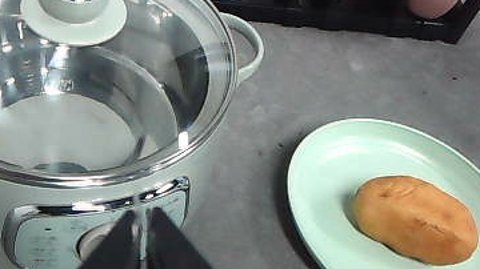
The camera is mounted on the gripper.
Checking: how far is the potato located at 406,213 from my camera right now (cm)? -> ~48.2 centimetres
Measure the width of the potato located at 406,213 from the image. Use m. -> ~0.062 metres
